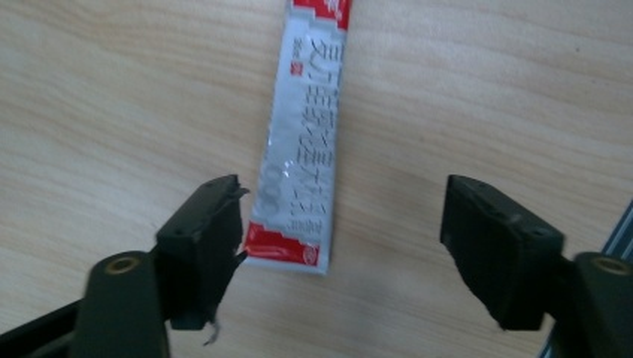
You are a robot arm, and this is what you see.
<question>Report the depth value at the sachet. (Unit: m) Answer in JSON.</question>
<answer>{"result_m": 0.109}</answer>
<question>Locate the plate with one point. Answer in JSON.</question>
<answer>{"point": null}</answer>
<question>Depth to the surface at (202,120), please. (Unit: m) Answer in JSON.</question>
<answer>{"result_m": 0.119}</answer>
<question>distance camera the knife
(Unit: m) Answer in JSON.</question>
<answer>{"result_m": null}</answer>
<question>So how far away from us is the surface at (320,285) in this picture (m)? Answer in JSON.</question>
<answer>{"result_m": 0.133}</answer>
